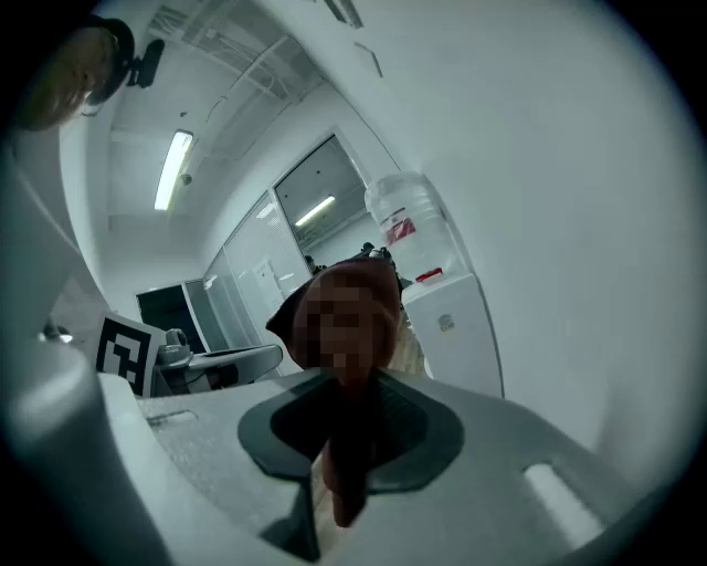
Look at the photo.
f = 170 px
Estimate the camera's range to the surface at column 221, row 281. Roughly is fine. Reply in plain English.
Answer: The distance from the camera to the surface at column 221, row 281 is 2.3 meters.
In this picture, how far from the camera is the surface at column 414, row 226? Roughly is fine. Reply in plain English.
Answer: Relative to the camera, the surface at column 414, row 226 sits at a depth of 0.6 meters.
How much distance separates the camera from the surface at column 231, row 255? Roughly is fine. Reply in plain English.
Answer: The camera is separated from the surface at column 231, row 255 by 2.1 meters.
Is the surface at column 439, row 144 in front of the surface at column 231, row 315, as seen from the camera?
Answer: Yes.
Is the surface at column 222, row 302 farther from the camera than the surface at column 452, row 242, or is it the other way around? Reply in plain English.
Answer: For the surface at column 222, row 302 versus the surface at column 452, row 242, the deeper object is the surface at column 222, row 302.
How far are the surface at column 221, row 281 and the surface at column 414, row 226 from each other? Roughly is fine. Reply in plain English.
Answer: The distance from the surface at column 221, row 281 to the surface at column 414, row 226 is 2.9 meters.
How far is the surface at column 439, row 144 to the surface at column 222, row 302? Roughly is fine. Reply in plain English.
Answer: The vector from the surface at column 439, row 144 to the surface at column 222, row 302 has a length of 3.3 meters.
